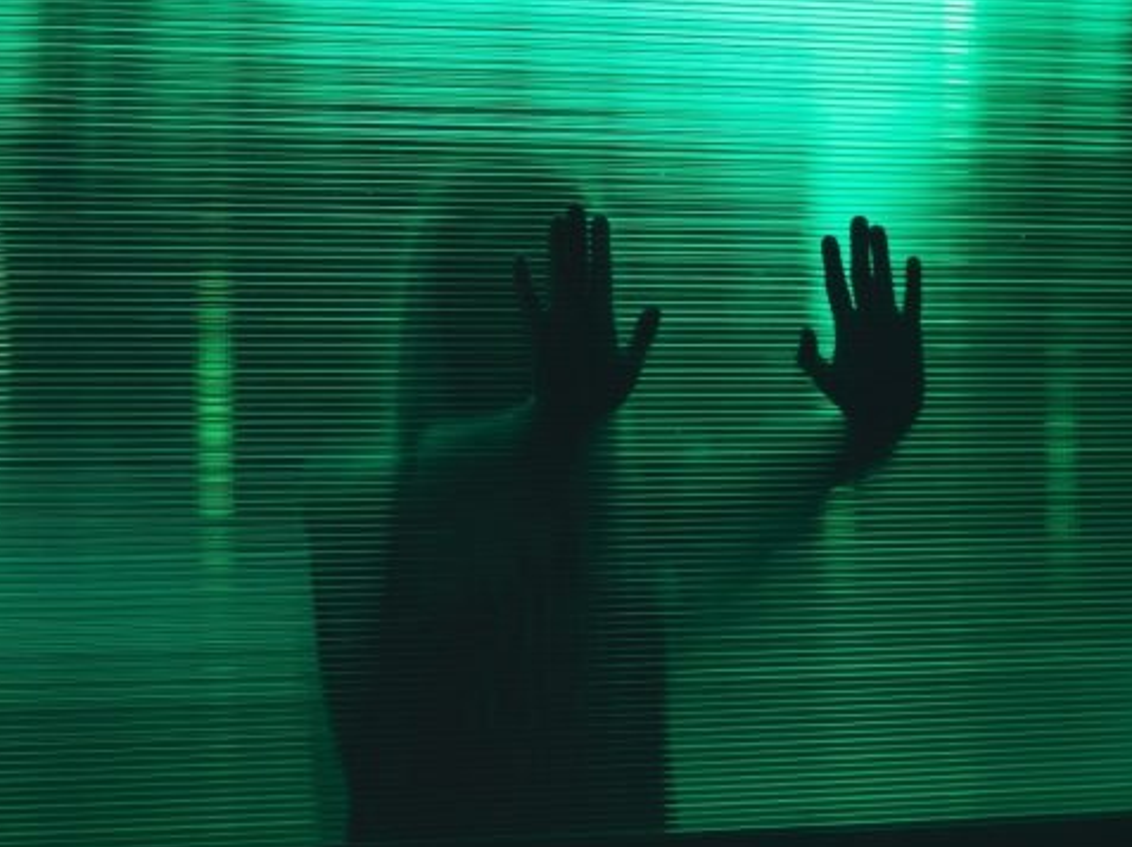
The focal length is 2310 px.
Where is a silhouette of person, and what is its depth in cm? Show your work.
Position in the image: (528, 539)
Edge pixels: (357, 838), (855, 221)
Size in pixels = sqrt((855 - 357)^2 + (838 - 221)^2) = 793 px
Real size ≈ 67.0 cm
Distance = focal length * real size / size in pixels = 2310 * 67.0 / 793 = 195.2 cm
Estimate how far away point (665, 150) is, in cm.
197.4
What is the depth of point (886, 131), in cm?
200.3
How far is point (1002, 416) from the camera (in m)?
2.019
